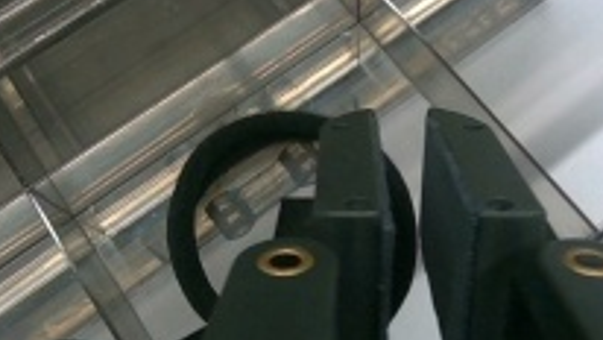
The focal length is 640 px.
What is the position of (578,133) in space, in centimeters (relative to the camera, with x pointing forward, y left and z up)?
(19.5, -8.8, 1.2)

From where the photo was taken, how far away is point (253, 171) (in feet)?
0.59

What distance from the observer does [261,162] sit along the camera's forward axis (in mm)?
179

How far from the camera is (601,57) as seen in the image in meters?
0.20

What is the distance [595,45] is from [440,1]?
70mm

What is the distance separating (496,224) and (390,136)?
0.12 metres

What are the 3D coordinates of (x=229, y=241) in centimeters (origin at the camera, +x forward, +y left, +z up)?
(19.6, 2.1, -2.2)

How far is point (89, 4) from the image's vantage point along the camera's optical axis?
109 mm

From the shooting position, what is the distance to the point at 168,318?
19.1cm

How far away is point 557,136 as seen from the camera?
195 millimetres

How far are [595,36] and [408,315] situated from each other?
113 millimetres

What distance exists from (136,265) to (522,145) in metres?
0.12

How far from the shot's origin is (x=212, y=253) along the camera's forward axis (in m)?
0.20

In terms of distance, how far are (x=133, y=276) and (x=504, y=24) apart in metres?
0.14

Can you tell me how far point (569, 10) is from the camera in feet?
0.70

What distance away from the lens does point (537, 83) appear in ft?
0.67

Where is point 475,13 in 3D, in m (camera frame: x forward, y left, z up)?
(0.190, -0.053, 0.047)
